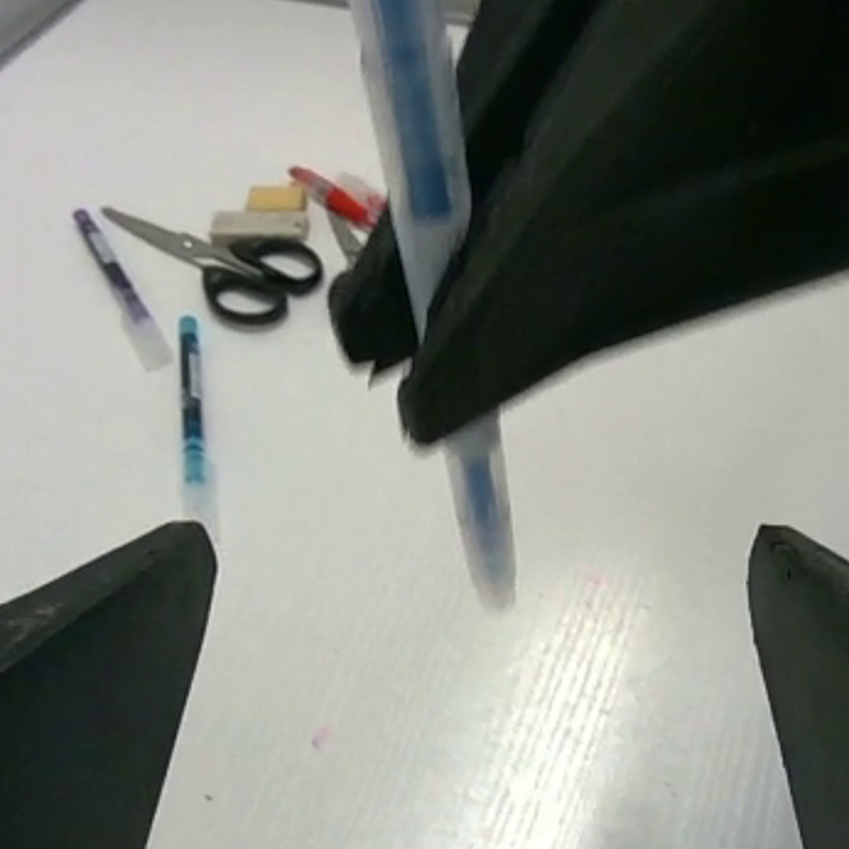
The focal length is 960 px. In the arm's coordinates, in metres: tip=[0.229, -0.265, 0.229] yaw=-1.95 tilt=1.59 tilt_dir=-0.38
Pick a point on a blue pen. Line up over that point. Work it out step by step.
Blue pen: at (143, 330)
Spot straight below the gripper: (474, 544)
Gap right in the image ≈ -0.198 m
Gap up in the image ≈ 0.289 m
Image right, in the arm's axes = (cos(yaw), sin(yaw)) = (cos(-1.95), sin(-1.95)) = (-0.370, -0.929)
Image up, in the arm's axes = (-sin(yaw), cos(yaw)) = (0.929, -0.370)
Move = gap right × image right + gap up × image up = -0.198 × (-0.370, -0.929) + 0.289 × (0.929, -0.370) = (0.342, 0.077) m
New position = tip + move = (0.229, -0.265) + (0.342, 0.077) = (0.571, -0.188) m
Length of the move = √(0.342² + 0.077²) = 0.351 m
Lined up to begin with (within 0.02 m)? 0.351 ≥ 0.02, so no
